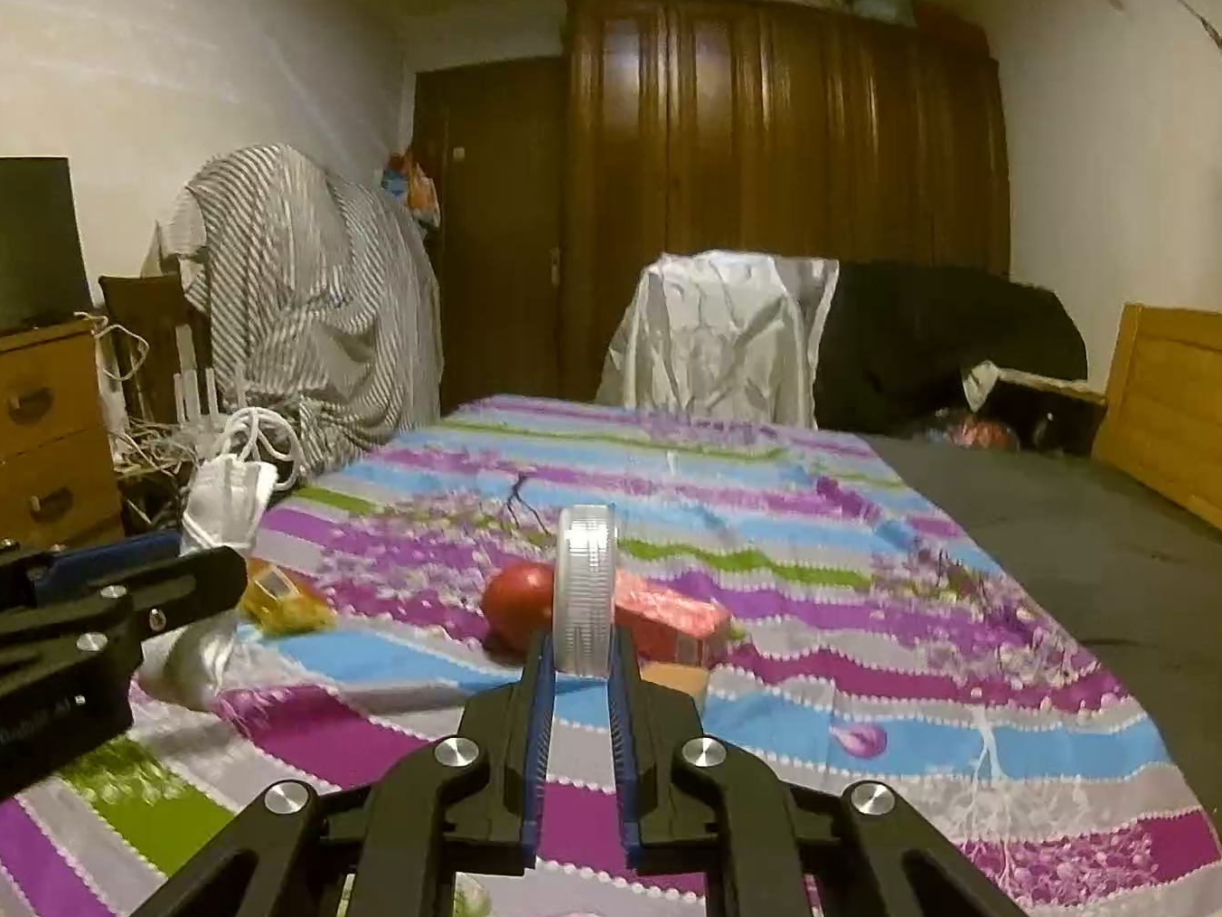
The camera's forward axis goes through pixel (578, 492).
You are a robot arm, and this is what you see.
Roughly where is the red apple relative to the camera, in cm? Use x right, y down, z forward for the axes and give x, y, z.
(-4.4, 6.5, 39.0)
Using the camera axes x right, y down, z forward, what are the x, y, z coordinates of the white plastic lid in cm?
(0.1, 1.9, 11.0)
